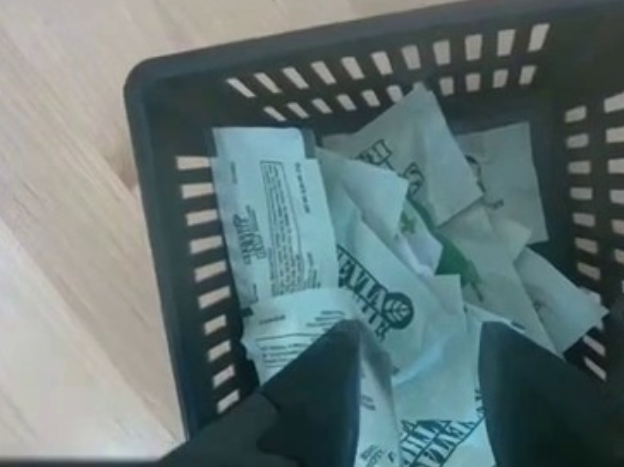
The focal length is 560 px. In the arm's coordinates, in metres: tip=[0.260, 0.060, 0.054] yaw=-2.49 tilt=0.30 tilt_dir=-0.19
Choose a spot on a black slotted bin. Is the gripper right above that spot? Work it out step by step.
Black slotted bin: at (547, 57)
Spot straight below the gripper: (428, 321)
Error right in the picture: about 0.025 m
Error up in the picture: about 0.061 m
Picture right, in the arm's axes = (cos(yaw), sin(yaw)) = (cos(-2.49), sin(-2.49)) = (-0.795, -0.606)
Picture up, in the arm's axes = (-sin(yaw), cos(yaw)) = (0.606, -0.795)
Move = error right * picture right + error up * picture up = 0.025 * (-0.795, -0.606) + 0.061 * (0.606, -0.795) = (0.017, -0.064) m
Goal = tip + move = (0.260, 0.060) + (0.017, -0.064) = (0.277, -0.004) m
Distance to move = sqrt(0.017^2 + (-0.064)^2) = 0.066 m
Lined up (within 0.02 m)? 0.066 >= 0.02, so no
